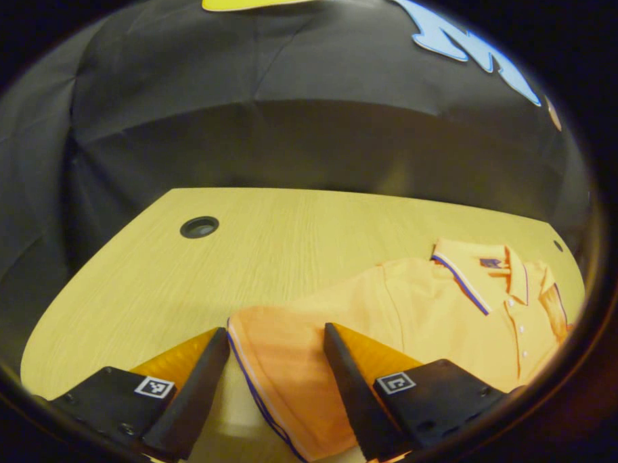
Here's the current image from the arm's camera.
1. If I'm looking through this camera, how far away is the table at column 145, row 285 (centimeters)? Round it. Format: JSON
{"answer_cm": 17}
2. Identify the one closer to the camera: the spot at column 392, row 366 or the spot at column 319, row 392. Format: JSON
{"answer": "spot at column 392, row 366"}
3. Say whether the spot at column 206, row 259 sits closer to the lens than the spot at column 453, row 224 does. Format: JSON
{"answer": true}
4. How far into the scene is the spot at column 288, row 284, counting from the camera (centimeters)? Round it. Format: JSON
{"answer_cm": 19}
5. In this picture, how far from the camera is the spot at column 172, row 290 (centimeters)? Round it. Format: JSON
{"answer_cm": 17}
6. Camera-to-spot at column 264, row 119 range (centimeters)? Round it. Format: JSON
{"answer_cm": 31}
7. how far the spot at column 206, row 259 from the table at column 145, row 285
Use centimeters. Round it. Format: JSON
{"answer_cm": 8}
